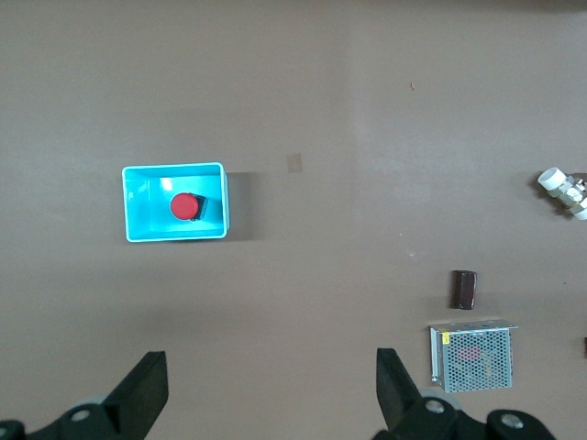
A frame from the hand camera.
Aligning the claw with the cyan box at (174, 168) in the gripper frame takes 17 cm to the left and 11 cm up.
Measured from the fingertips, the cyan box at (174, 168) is 41 cm away.
